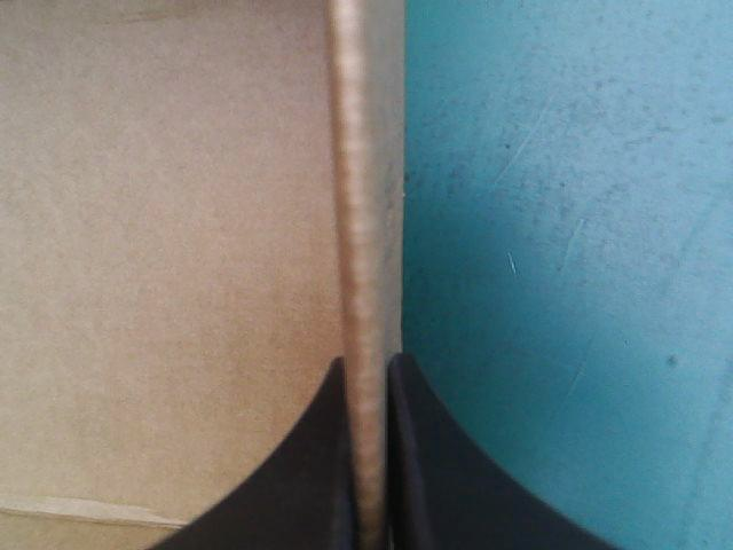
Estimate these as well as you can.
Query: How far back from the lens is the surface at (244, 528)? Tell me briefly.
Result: 63 mm from the camera.
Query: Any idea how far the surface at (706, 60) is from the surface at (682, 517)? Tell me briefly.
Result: About 194 mm, straight-line.
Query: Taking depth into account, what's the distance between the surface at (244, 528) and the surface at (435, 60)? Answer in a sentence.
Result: I get 270 mm.
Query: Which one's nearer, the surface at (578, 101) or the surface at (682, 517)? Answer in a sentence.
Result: That would be the surface at (682, 517).
